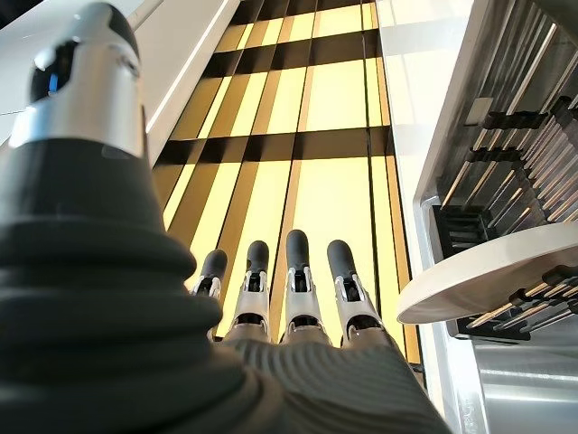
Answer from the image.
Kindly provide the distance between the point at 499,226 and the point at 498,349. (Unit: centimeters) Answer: 17.8 cm
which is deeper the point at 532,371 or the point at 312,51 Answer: the point at 312,51
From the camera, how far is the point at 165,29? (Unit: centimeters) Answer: 105.8 cm
